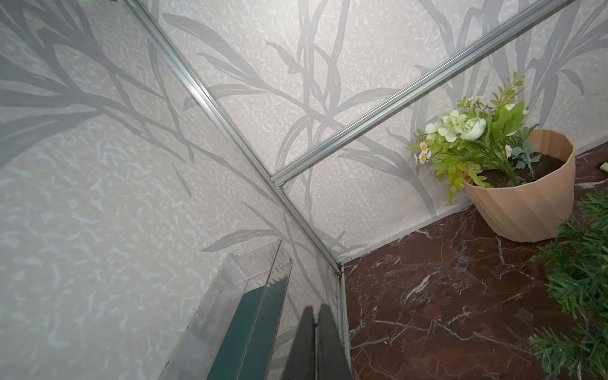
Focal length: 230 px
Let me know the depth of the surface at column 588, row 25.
Depth: 0.511 m.

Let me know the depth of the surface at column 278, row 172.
Depth: 0.727 m.

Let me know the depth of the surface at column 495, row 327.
Depth: 0.452 m.

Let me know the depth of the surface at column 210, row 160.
Depth: 0.577 m.

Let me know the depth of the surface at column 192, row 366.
Depth: 0.343 m.

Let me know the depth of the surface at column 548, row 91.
Depth: 0.578 m.

